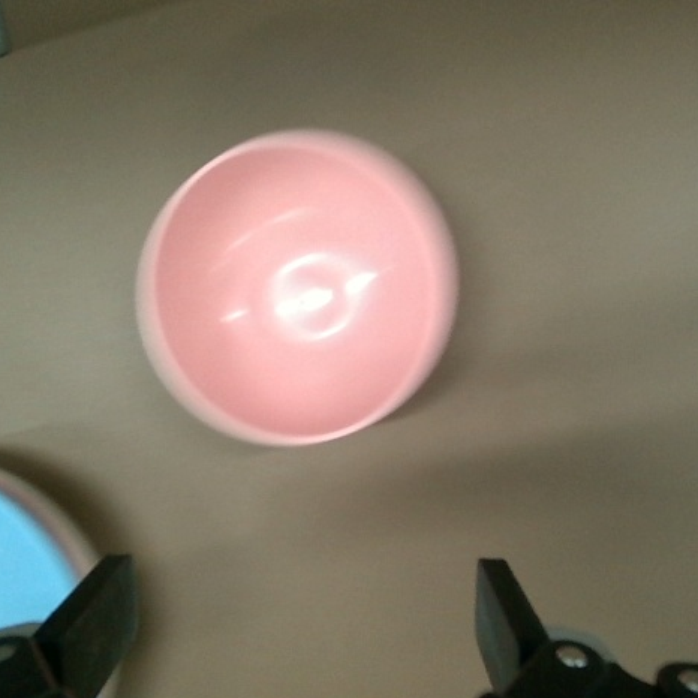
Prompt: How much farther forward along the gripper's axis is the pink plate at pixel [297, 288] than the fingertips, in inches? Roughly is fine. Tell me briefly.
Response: 5 inches forward.

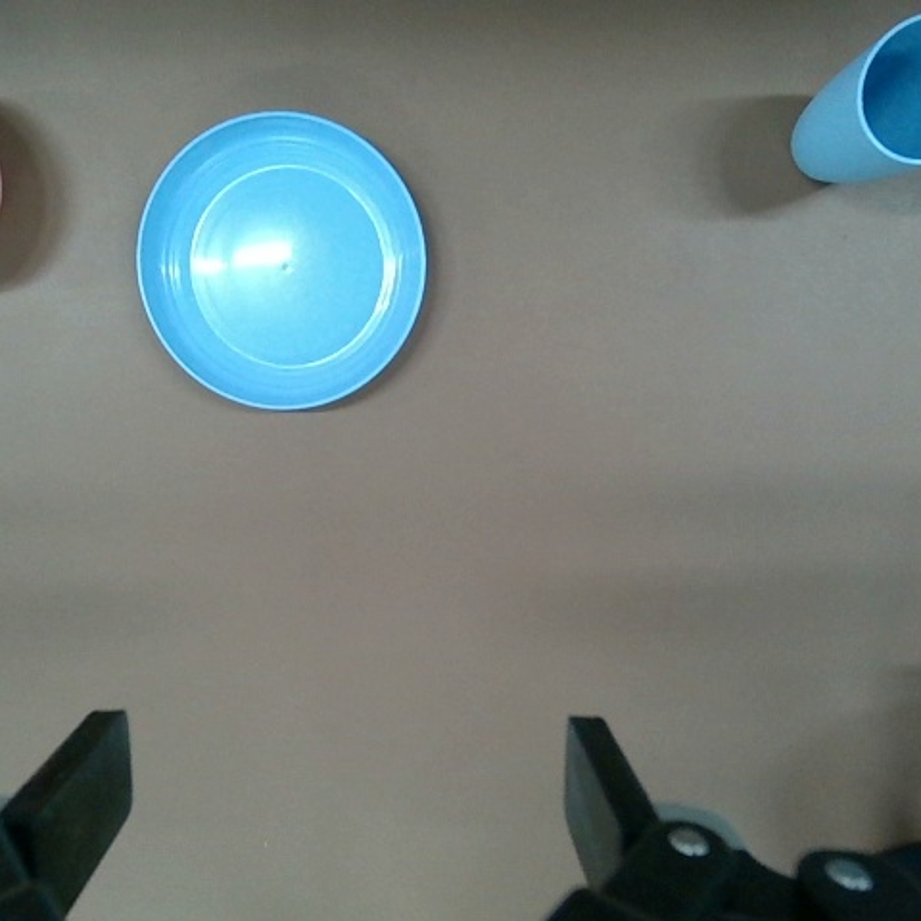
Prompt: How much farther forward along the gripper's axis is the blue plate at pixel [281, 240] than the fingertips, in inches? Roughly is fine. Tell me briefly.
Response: 15 inches forward.

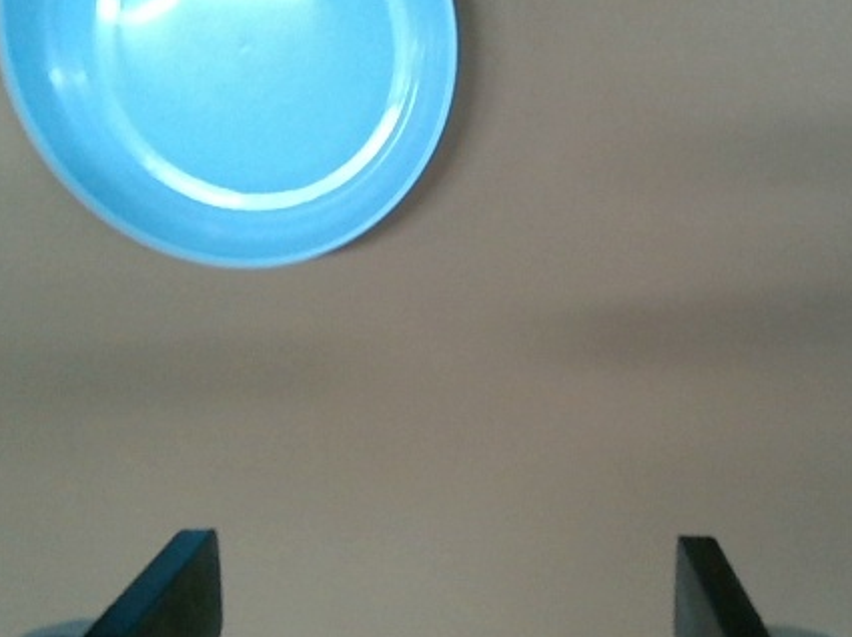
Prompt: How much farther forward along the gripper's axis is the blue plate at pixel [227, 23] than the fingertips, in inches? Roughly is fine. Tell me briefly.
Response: 8 inches forward.

